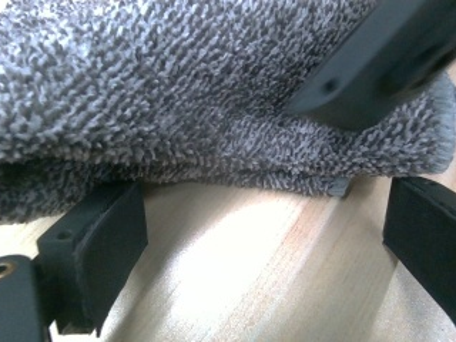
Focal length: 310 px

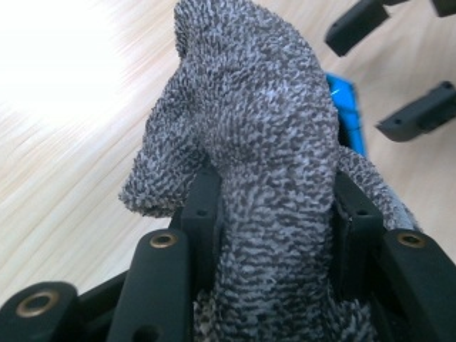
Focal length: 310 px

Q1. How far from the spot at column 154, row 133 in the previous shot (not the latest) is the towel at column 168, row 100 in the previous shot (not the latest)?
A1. 0.8 cm

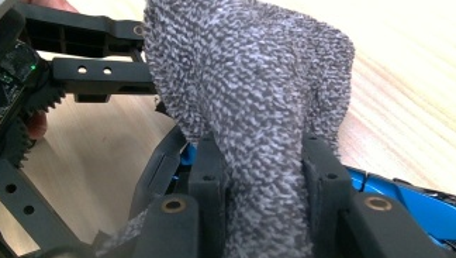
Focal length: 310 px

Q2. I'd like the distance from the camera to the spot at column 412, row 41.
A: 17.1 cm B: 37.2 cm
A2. A

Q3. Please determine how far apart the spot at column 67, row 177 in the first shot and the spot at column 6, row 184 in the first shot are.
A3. 1.3 cm

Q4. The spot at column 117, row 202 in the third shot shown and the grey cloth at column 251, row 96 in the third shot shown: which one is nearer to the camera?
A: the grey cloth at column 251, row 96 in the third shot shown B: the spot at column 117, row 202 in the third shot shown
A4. A

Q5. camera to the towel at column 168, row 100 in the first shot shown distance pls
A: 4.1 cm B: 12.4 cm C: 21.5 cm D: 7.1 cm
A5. D

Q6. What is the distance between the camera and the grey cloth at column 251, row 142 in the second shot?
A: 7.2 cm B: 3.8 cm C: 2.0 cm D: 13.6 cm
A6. A

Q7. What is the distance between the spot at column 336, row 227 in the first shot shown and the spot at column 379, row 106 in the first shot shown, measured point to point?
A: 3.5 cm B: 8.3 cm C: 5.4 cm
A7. C

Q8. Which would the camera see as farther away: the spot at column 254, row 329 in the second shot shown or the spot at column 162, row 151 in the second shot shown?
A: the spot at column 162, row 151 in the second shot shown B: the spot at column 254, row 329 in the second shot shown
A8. A

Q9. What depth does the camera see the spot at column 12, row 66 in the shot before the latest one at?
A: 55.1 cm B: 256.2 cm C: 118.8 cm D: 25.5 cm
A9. D

